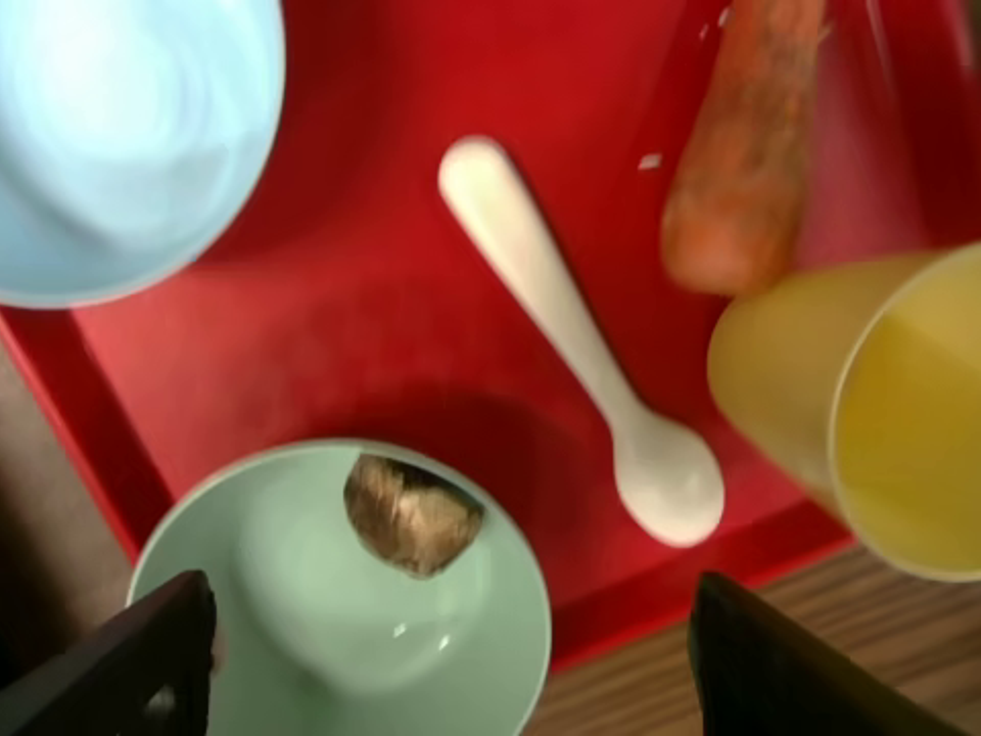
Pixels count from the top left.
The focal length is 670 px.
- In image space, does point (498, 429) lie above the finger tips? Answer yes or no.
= yes
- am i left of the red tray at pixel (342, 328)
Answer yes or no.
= no
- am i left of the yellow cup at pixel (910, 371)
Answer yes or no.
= yes
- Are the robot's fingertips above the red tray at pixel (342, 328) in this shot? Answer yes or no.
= no
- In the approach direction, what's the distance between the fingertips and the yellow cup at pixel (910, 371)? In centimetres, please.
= 10
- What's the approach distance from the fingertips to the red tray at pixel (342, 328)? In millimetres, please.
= 127
